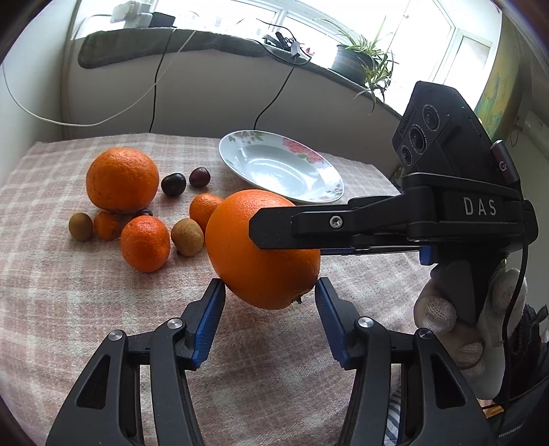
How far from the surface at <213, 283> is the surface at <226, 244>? 24 mm
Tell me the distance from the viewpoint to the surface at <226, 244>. 106 mm
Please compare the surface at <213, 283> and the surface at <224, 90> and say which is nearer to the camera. the surface at <213, 283>
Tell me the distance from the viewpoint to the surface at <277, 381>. 116 mm
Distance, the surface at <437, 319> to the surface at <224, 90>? 492 mm
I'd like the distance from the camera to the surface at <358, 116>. 542 mm
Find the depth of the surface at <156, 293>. 132 mm
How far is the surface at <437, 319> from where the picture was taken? 77 mm
